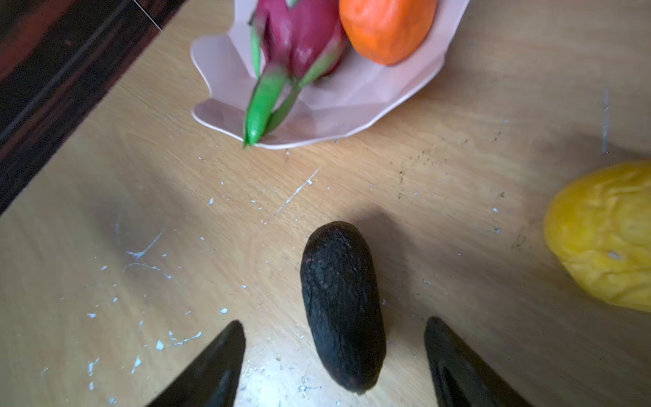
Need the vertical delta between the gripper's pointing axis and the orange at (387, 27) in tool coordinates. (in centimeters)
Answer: 11.8 cm up.
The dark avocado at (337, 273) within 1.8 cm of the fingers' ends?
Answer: No.
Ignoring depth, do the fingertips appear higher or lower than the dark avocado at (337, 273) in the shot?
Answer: Lower.
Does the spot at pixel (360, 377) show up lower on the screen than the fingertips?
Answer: Yes.
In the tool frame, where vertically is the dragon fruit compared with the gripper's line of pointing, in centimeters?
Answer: 12.1 cm up.
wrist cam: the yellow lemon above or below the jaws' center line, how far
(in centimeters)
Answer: 2.9 cm up.
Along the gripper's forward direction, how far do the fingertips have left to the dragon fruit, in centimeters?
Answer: 15.2 cm.
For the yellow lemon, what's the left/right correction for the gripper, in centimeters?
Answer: 12.6 cm right.
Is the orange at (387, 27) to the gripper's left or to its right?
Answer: Right.
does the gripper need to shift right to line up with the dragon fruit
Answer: No.
